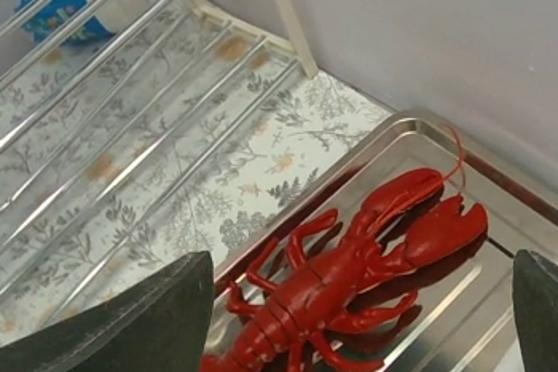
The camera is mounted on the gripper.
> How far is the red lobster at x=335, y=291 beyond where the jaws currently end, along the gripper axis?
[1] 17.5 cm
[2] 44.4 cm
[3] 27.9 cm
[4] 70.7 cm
[1] 17.5 cm
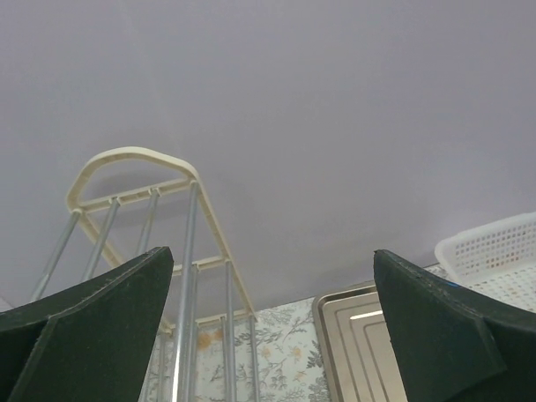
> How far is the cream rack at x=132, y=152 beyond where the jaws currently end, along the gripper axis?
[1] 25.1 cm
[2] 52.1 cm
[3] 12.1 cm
[1] 25.1 cm
